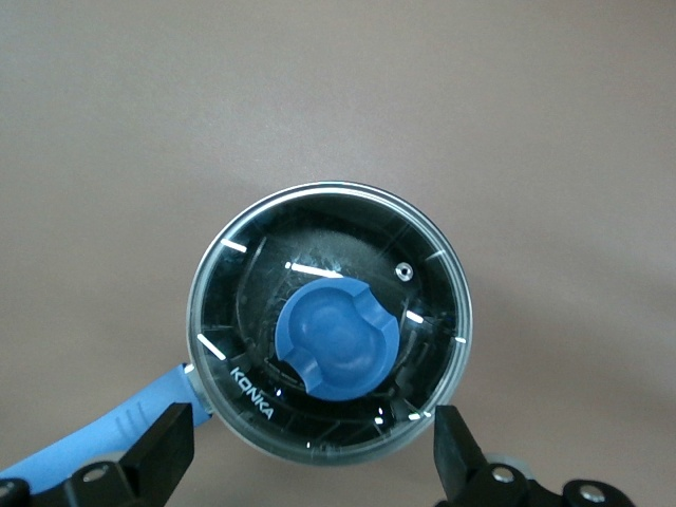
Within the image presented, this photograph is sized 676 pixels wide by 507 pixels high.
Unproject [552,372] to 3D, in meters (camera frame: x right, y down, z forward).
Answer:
(0.179, 0.097, 0.344)

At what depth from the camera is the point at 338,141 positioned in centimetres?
32.9

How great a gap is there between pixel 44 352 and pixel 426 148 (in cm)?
34.2

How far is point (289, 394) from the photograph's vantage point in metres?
0.247

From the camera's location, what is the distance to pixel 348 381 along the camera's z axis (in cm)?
20.2

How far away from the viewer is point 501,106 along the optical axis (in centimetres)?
33.7

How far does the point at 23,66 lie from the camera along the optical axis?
311 millimetres

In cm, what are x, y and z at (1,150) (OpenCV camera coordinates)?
(-26.0, -8.2, 31.1)

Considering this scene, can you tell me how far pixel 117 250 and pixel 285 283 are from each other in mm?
151

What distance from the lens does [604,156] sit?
34.4 centimetres

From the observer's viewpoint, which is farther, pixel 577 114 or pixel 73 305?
pixel 577 114

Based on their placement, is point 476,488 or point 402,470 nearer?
point 476,488

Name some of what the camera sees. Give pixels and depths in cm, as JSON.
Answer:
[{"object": "blue knob", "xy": [336, 338], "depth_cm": 20.3}]

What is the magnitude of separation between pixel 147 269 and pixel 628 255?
15.72 inches

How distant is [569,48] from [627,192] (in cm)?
13.2

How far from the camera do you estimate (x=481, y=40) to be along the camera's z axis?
335mm

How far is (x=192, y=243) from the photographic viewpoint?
1.058 feet

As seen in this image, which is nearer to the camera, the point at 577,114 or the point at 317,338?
the point at 317,338
